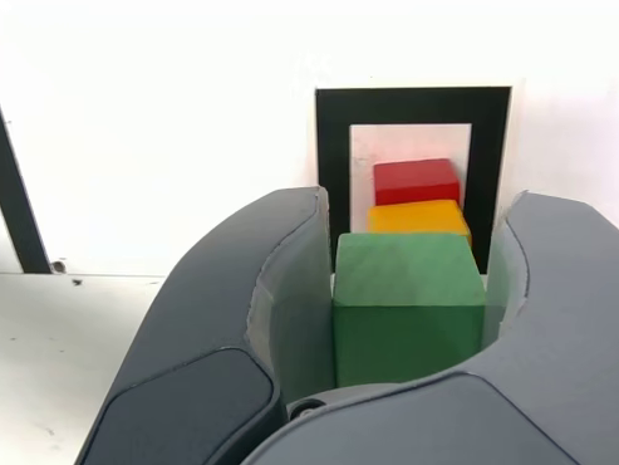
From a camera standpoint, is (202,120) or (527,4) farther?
(202,120)

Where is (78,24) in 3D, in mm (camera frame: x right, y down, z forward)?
(-114, -103, 246)

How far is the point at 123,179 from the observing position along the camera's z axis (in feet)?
0.913

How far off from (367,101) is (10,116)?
0.631ft

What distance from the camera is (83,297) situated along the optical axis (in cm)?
31.5

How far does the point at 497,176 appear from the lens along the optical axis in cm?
25.7

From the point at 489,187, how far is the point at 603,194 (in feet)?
0.199

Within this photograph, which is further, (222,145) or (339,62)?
(222,145)

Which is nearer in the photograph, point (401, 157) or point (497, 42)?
point (497, 42)

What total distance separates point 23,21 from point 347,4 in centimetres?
16.2

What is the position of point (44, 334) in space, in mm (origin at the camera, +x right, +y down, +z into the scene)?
(-177, 69, 332)

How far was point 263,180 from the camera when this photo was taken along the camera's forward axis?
10.65 inches

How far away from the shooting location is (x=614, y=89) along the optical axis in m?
0.233

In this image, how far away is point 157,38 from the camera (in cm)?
24.5

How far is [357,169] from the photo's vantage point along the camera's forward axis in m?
0.262

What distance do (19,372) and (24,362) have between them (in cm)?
1.1

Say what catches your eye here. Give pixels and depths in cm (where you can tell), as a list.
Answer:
- tabletop (178, 86): 25.4 cm
- green cube (407, 307)

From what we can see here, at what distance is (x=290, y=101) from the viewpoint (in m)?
0.251
